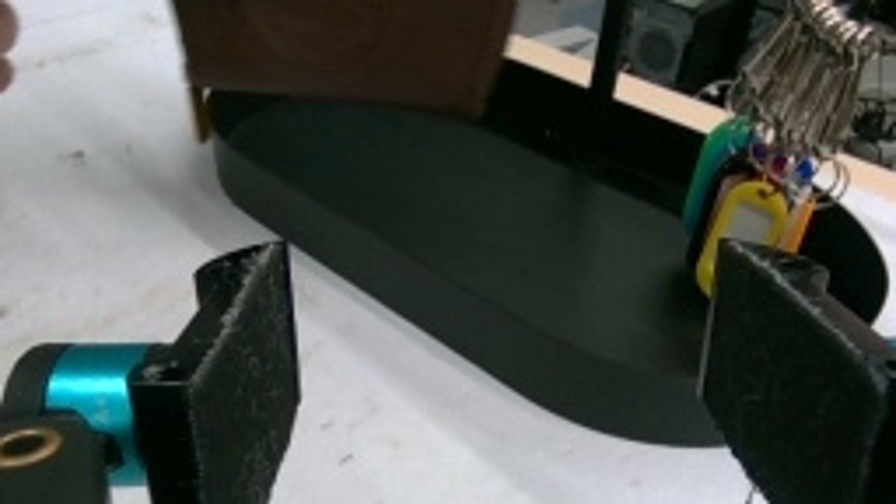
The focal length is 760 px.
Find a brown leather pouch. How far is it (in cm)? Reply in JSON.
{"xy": [362, 8], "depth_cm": 23.1}
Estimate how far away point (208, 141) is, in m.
0.363
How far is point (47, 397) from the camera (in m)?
0.084
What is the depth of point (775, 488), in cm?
9.1
